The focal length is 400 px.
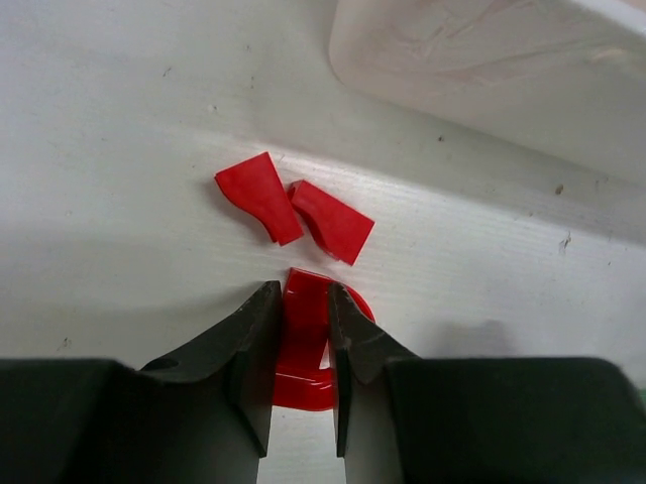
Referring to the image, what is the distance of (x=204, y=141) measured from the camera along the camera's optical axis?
13.9 centimetres

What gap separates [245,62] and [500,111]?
9.3 cm

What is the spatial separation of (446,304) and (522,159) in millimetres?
76

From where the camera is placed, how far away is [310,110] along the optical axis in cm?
14.9

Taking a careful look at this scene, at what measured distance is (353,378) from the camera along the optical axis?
2.73 inches

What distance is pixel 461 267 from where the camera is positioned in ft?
0.582

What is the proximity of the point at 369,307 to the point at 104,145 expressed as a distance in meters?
0.115

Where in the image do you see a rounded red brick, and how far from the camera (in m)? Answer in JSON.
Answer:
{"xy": [303, 348], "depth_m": 0.148}

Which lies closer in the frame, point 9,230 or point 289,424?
point 9,230

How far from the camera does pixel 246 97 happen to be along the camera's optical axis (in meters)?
0.142

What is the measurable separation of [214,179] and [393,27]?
7.8 centimetres

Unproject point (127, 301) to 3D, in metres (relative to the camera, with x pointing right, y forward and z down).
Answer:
(-0.069, 0.137, 0.019)

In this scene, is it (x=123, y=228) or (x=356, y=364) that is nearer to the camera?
(x=356, y=364)

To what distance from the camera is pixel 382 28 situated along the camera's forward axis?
0.102 m

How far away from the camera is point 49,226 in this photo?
12.7cm

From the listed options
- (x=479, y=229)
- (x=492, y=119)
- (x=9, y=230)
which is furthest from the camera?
(x=479, y=229)

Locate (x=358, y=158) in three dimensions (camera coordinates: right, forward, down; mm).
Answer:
(13, 157, -35)

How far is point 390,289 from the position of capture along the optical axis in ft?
0.549
